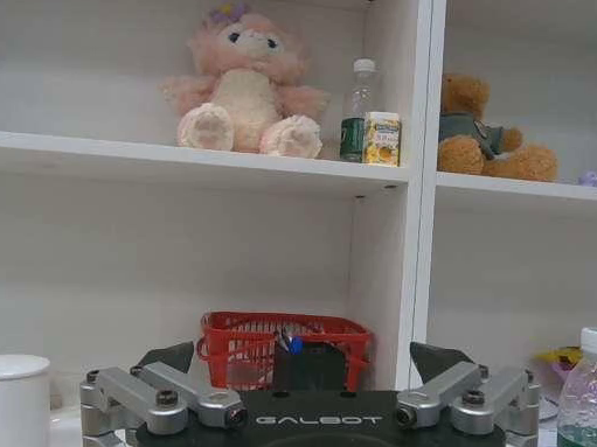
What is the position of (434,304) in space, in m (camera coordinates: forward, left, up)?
(0.856, -0.252, -0.151)

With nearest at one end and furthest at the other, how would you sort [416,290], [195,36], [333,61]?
[416,290]
[195,36]
[333,61]

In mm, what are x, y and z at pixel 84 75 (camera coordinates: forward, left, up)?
(760, 357, 248)

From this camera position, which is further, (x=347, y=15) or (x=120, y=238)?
(x=347, y=15)

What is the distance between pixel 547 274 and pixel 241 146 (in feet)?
2.131

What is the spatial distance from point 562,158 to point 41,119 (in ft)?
3.135

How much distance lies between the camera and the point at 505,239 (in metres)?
0.885

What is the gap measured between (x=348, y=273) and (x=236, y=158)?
359 mm

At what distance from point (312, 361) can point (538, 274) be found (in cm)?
57.4

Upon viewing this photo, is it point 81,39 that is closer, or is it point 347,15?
point 81,39

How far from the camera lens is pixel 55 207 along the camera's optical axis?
29.21 inches

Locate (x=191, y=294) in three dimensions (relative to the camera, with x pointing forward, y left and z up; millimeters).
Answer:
(775, 185, -123)

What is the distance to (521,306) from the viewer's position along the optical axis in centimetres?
88.7

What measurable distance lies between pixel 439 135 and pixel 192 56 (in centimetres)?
43.7

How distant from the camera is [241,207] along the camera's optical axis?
797mm

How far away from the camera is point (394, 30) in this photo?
0.701 m

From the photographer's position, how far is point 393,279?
626 mm

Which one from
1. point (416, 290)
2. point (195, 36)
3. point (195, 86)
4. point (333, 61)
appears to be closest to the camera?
point (416, 290)

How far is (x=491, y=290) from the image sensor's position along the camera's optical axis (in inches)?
34.53

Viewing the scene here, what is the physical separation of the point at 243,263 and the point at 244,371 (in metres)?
0.223

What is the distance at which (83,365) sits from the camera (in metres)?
0.737

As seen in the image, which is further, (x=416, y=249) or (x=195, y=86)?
(x=195, y=86)

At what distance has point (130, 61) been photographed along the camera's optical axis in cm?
77.4
